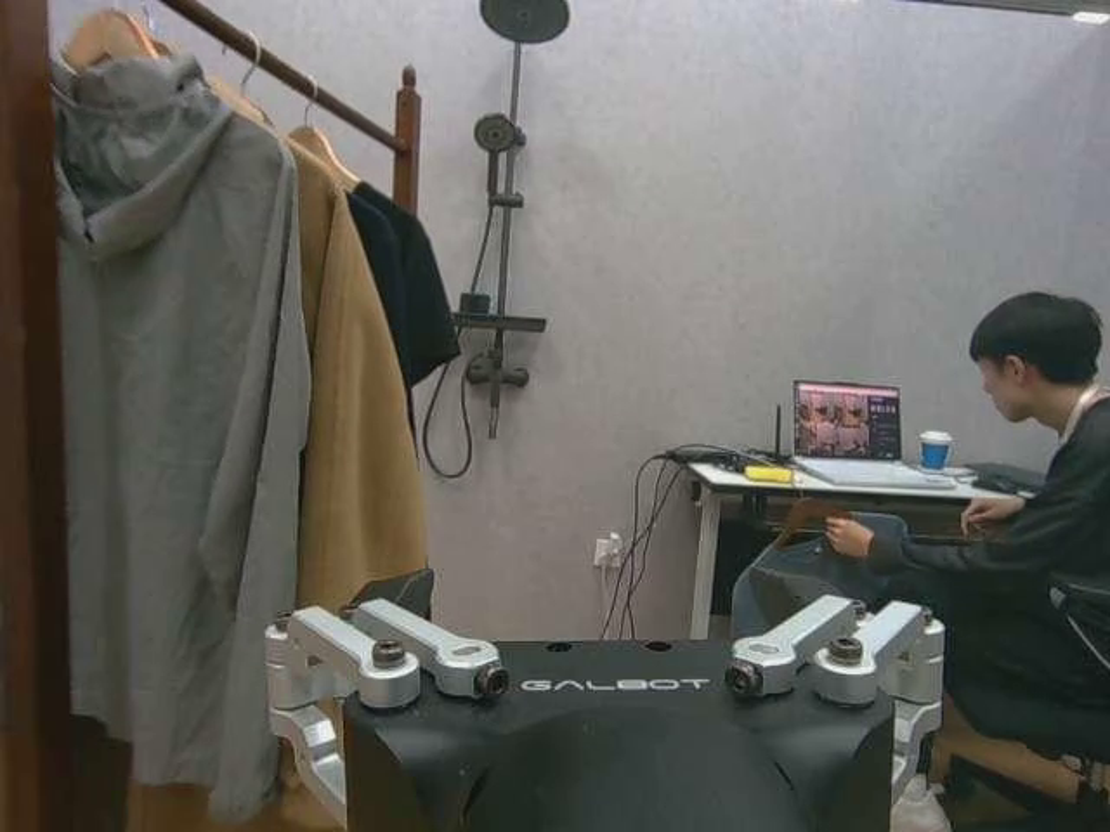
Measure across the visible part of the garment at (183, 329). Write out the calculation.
True size ≈ 67.4 cm
Edges: (175, 58), (198, 782)
Size in pixels = √((198 - 175)² + (782 - 58)²) = 724 px
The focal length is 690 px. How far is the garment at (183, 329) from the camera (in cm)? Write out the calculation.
Distance from the camera = focal length × true size / size in pixels = 690 × 67.4 / 724 = 64.2 cm
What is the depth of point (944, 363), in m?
2.235
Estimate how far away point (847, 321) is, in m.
2.199
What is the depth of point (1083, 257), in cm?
216.6
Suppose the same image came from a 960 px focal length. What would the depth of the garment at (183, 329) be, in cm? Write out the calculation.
Distance from the camera = focal length × true size / size in pixels = 960 × 67.4 / 724 = 89.4 cm
